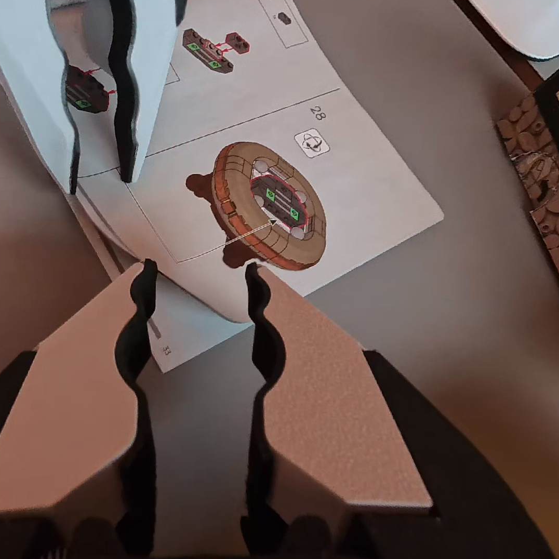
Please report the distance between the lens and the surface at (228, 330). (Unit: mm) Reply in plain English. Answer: Its depth is about 180 mm.
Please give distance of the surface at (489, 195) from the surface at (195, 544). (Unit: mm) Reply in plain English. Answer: Roughly 241 mm.
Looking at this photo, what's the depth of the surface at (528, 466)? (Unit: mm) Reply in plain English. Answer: I'd say 210 mm.
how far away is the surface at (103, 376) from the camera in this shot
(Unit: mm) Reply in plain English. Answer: That's 80 mm.
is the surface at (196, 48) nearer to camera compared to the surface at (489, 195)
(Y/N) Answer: Y.
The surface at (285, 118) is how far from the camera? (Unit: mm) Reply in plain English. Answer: 238 mm from the camera.
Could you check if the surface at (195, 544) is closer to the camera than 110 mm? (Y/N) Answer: N.
